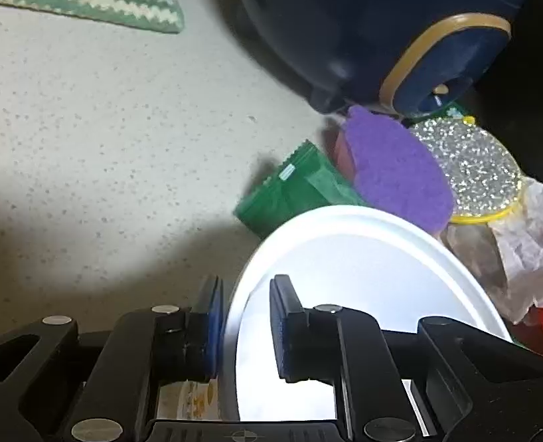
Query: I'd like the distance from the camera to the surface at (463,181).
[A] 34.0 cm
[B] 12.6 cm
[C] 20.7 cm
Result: A
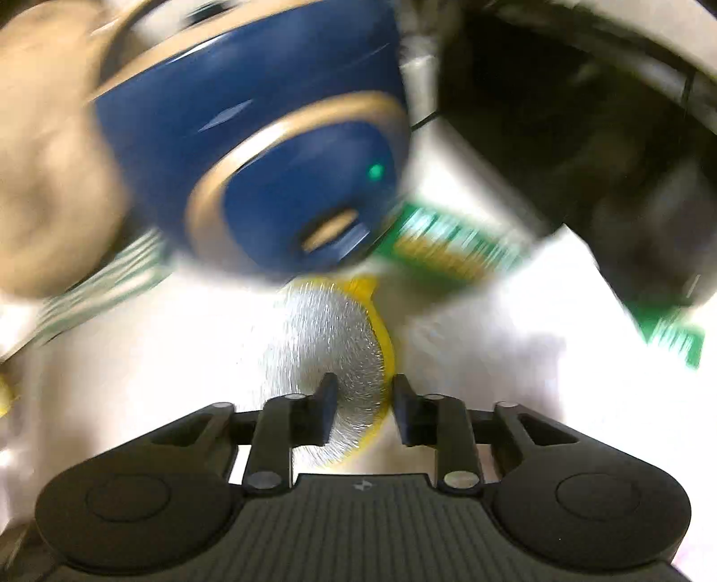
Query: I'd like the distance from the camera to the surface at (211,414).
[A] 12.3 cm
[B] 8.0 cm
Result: B
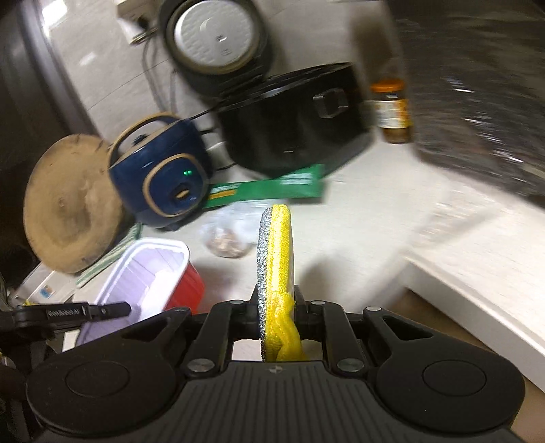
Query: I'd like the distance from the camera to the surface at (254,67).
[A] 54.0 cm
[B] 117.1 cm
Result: A
